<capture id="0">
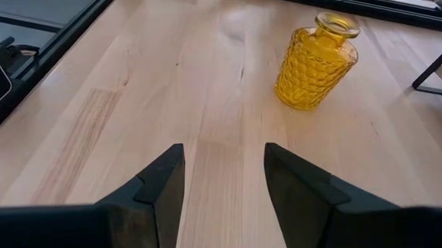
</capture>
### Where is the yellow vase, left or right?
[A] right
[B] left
[A] right

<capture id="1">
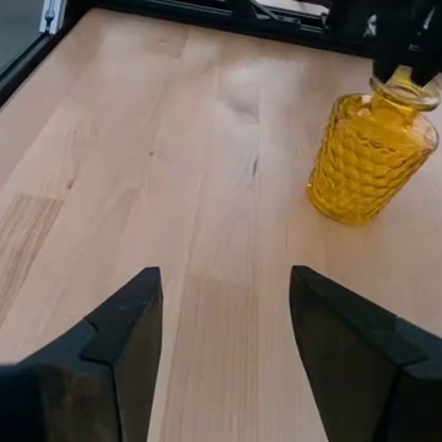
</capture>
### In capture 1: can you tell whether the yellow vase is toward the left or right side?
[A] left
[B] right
[B] right

